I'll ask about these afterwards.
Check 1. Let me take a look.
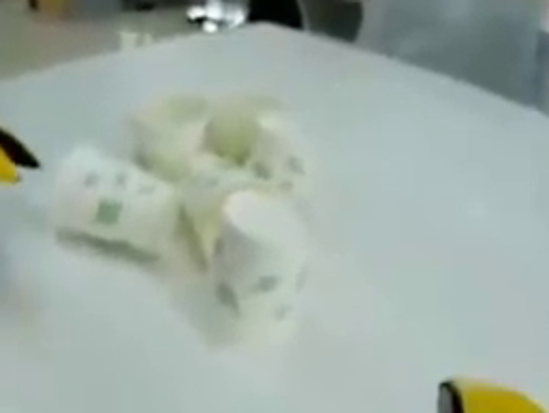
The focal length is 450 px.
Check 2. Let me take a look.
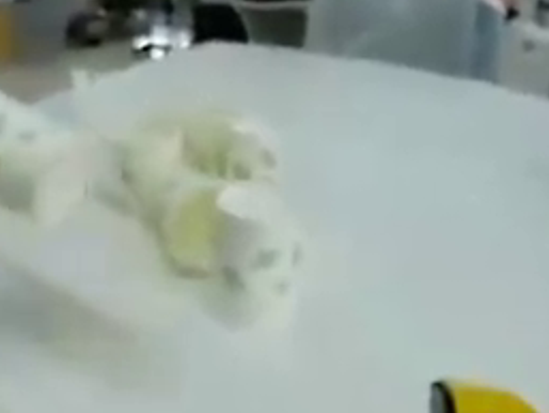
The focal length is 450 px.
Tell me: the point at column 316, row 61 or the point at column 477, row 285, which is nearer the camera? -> the point at column 477, row 285
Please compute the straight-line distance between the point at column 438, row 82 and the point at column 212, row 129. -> approximately 29.1 inches
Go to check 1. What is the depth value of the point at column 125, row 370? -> approximately 9.5 inches
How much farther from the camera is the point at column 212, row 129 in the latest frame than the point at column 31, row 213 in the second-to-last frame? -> 2.4 inches
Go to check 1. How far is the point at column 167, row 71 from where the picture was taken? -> approximately 28.7 inches
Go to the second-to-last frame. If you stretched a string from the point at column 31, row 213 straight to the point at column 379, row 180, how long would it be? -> approximately 14.0 inches
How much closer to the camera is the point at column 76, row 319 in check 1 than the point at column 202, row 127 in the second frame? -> 5.8 inches
